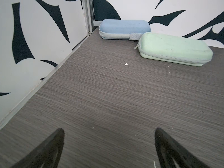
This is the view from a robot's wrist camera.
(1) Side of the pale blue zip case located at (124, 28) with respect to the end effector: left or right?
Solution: right
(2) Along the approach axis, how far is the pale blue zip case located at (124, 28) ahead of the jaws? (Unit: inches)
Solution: 11.4 in
